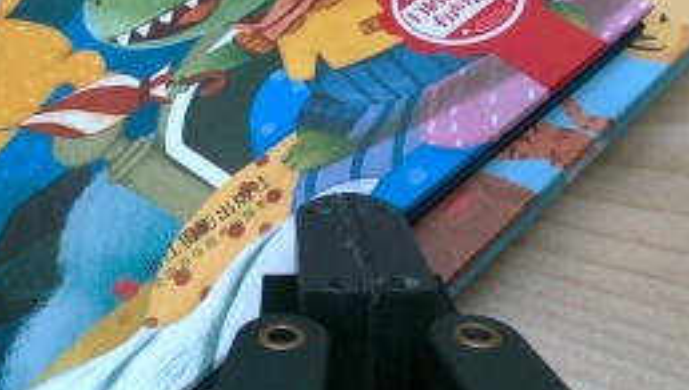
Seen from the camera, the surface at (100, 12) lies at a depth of 15.6 centimeters.
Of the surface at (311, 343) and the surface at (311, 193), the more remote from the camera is the surface at (311, 193).
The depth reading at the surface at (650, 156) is 14.4 centimeters.
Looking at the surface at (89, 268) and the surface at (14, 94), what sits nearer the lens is the surface at (89, 268).
